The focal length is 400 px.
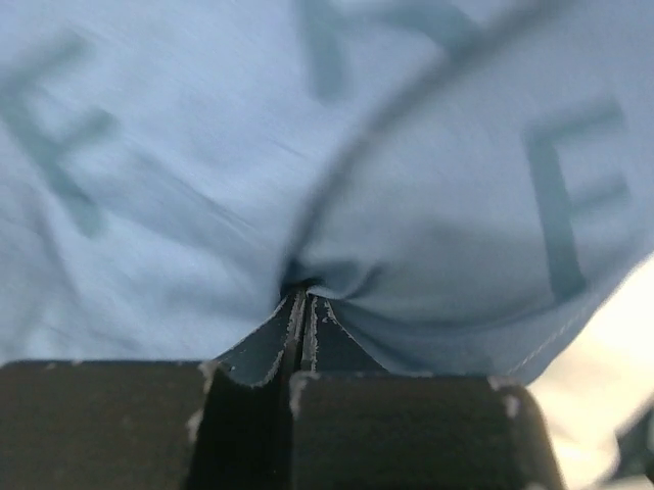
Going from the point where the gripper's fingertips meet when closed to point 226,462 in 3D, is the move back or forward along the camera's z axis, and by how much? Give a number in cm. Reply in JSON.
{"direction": "back", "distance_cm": 10.5}

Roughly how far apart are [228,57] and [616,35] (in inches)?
5.01

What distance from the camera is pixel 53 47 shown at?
0.507ft

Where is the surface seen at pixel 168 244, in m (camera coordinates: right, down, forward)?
(-0.066, -0.001, 0.167)

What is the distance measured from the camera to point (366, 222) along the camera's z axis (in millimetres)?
143

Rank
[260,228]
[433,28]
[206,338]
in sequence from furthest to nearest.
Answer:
[206,338]
[260,228]
[433,28]

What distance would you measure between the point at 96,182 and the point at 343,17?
4.66 inches

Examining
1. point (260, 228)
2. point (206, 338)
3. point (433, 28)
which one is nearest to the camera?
point (433, 28)

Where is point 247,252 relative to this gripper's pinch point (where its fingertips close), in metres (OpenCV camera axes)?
(-0.024, -0.016, 0.004)

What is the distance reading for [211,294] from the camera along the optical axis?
6.49 inches

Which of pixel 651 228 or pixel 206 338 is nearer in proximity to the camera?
pixel 651 228

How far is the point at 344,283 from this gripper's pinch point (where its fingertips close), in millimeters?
14

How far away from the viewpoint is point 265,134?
0.145 meters

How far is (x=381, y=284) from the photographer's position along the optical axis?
14.9 centimetres

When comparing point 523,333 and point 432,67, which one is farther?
point 523,333

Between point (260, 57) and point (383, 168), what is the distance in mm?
59

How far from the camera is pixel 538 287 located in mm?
147

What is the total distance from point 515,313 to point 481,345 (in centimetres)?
1.8

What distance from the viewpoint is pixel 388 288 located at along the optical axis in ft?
0.490

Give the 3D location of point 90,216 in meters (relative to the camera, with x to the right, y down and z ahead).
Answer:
(-0.102, -0.013, 0.173)

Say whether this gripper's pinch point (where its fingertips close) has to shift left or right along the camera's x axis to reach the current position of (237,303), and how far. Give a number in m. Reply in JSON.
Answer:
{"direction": "left", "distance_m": 0.030}

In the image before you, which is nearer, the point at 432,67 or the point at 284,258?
the point at 432,67

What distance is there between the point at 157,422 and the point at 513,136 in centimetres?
13.8

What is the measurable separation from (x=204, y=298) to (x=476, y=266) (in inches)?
4.25

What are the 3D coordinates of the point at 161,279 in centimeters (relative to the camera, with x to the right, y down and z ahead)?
(-6.9, 1.3, 16.9)

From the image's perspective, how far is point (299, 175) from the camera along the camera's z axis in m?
0.140

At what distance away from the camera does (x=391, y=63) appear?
130 millimetres
